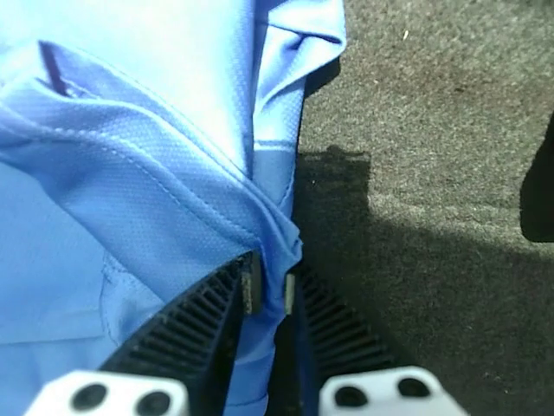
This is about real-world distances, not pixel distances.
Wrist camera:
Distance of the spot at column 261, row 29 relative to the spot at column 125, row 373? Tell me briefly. roughly 99 mm
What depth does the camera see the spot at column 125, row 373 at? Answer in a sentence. It's 83 mm away.
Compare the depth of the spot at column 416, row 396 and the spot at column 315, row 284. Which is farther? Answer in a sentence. I'd go with the spot at column 315, row 284.
